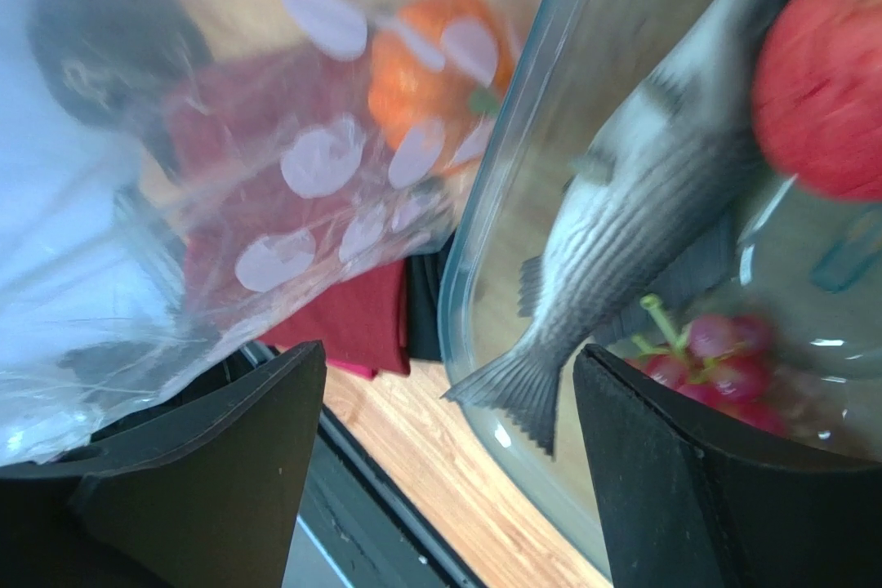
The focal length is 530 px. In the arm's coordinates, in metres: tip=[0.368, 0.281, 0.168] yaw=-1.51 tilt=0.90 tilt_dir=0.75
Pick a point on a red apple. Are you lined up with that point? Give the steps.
Red apple: pixel (870, 91)
Going straight down, the gripper lands at: (596, 288)
Error right in the image ~ 0.084 m
Error up in the image ~ 0.070 m
Image right, in the arm's axes = (cos(yaw), sin(yaw)) = (cos(-1.51), sin(-1.51)) = (0.061, -0.998)
Image up, in the arm's axes = (-sin(yaw), cos(yaw)) = (0.998, 0.061)
Move = error right * image right + error up * image up = 0.084 * (0.061, -0.998) + 0.070 * (0.998, 0.061) = (0.075, -0.080) m
Target = tip + move = (0.368, 0.281) + (0.075, -0.080) = (0.443, 0.201) m
Length of the move = sqrt(0.075**2 + (-0.080)**2) = 0.110 m
Lined up (within 0.02 m)? 0.110 >= 0.02, so no
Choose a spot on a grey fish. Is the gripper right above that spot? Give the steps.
Grey fish: pixel (632, 208)
Going straight down, the gripper lands at: (596, 288)
Error right in the image ~ 0.012 m
Error up in the image ~ 0.034 m
Image right, in the arm's axes = (cos(yaw), sin(yaw)) = (cos(-1.51), sin(-1.51)) = (0.061, -0.998)
Image up, in the arm's axes = (-sin(yaw), cos(yaw)) = (0.998, 0.061)
Move = error right * image right + error up * image up = 0.012 * (0.061, -0.998) + 0.034 * (0.998, 0.061) = (0.035, -0.010) m
Target = tip + move = (0.368, 0.281) + (0.035, -0.010) = (0.403, 0.271) m
Length of the move = sqrt(0.035**2 + (-0.010)**2) = 0.036 m
Lined up (within 0.02 m)? 0.036 >= 0.02, so no
